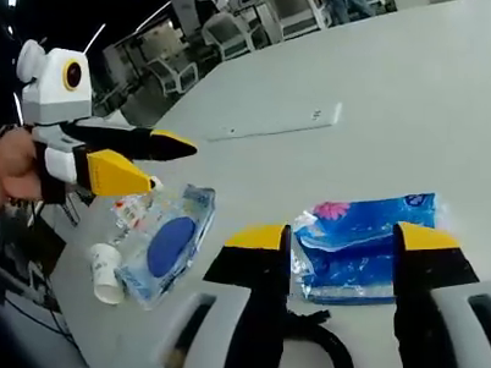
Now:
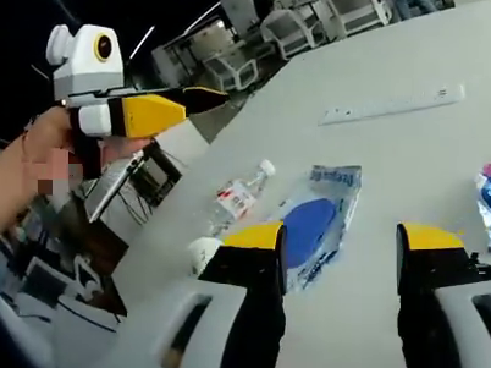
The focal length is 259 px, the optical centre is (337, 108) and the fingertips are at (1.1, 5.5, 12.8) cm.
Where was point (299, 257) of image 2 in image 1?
[163, 268]
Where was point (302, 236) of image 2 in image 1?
[166, 251]
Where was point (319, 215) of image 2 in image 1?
[181, 233]
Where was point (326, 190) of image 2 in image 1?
[190, 209]
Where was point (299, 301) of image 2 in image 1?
[157, 308]
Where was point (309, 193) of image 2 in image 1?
[180, 210]
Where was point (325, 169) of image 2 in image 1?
[193, 188]
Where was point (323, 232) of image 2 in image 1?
[181, 249]
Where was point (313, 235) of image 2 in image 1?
[174, 250]
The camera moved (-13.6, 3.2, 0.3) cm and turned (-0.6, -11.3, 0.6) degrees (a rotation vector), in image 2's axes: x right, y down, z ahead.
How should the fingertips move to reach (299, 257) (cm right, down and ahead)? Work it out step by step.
In image 1: (163, 268)
Lens distortion: too large to triangulate
Depth by eye ≈ 27.6 cm
Right of the camera ≈ -4.6 cm
Down from the camera ≈ 18.2 cm
From the fingertips = (right, down, depth) − fingertips = (-4.6, 18.2, 27.6) − (1.1, 5.5, 12.8) = (-5.7, 12.7, 14.8) cm
Between the fingers? no
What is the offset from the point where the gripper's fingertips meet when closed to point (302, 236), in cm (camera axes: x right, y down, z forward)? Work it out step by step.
In image 1: (166, 251)
Lens distortion: too large to triangulate
Depth by eye ≈ 30.2 cm
Right of the camera ≈ -4.5 cm
Down from the camera ≈ 16.5 cm
From the fingertips = (right, down, depth) − fingertips = (-4.5, 16.5, 30.2) − (1.1, 5.5, 12.8) = (-5.6, 11.0, 17.4) cm
Between the fingers? no
